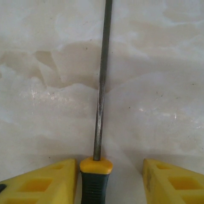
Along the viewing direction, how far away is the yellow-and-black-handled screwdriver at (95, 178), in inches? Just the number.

3.4

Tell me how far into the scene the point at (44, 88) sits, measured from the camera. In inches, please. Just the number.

3.8

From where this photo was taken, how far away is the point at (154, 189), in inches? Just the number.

2.8

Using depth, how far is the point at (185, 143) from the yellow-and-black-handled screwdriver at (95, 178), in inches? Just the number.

2.1

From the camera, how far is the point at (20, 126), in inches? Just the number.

3.8

